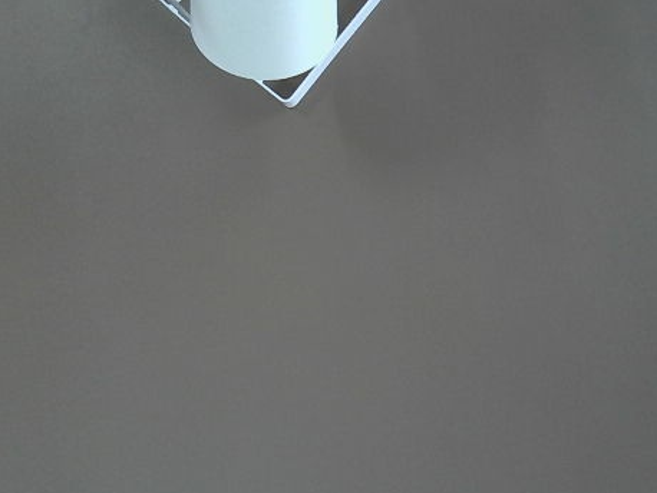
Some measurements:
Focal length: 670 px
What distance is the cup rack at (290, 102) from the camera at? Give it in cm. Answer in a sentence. The cup rack at (290, 102) has a depth from the camera of 42.5 centimeters.
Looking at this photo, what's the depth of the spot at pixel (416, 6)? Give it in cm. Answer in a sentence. The z-distance from the camera to the spot at pixel (416, 6) is 41.7 centimeters.
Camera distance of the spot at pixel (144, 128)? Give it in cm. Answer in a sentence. The spot at pixel (144, 128) lies at roughly 44.6 centimeters from the camera.
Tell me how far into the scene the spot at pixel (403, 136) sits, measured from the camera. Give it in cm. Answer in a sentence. The image puts the spot at pixel (403, 136) at a depth of 41.5 centimeters.
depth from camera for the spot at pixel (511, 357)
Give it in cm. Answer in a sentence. The range from the camera to the spot at pixel (511, 357) is 39.9 centimeters.
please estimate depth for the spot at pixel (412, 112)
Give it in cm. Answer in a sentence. The estimated depth of the spot at pixel (412, 112) from the camera is 41.5 centimeters.
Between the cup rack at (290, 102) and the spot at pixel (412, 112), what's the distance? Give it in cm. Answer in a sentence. The cup rack at (290, 102) and the spot at pixel (412, 112) sit about 7.8 centimeters from each other.
